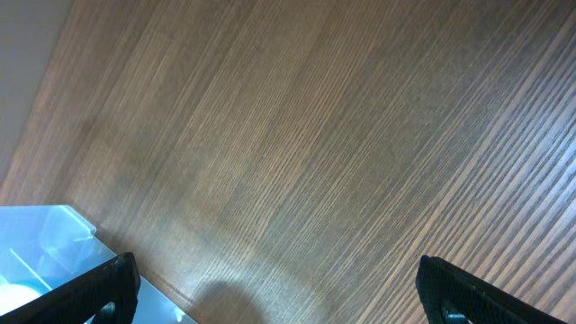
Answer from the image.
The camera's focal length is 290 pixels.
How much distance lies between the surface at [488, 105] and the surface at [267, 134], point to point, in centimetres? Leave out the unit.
19.4

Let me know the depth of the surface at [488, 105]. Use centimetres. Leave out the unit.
23.7

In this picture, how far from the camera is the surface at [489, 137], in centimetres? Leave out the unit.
23.6

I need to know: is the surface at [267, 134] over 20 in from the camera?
no

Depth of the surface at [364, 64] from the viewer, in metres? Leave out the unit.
0.268

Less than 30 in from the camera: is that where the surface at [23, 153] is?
yes

